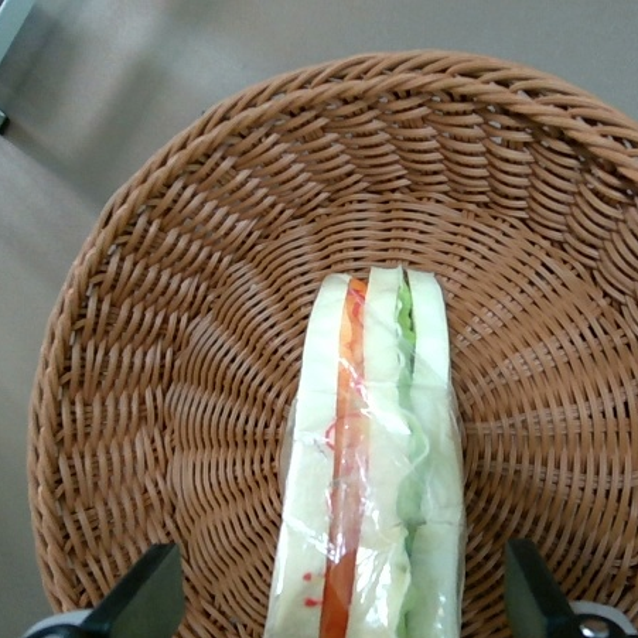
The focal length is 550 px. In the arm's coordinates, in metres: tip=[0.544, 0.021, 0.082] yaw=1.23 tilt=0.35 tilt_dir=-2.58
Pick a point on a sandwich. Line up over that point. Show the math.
Sandwich: at (365, 597)
Spot straight below the gripper: (340, 523)
Offset right in the image: about 0.017 m
Offset up in the image: about -0.009 m
Image right, in the arm's axes = (cos(yaw), sin(yaw)) = (cos(1.23), sin(1.23)) = (0.334, 0.942)
Image up, in the arm's axes = (-sin(yaw), cos(yaw)) = (-0.942, 0.334)
Move = offset right * image right + offset up * image up = 0.017 * (0.334, 0.942) + (-0.009) * (-0.942, 0.334) = (0.014, 0.013) m
New position = tip + move = (0.544, 0.021) + (0.014, 0.013) = (0.558, 0.034) m
Distance to move = sqrt(0.014^2 + 0.013^2) = 0.019 m
Lined up already (within 0.02 m)? 0.019 < 0.02, so yes
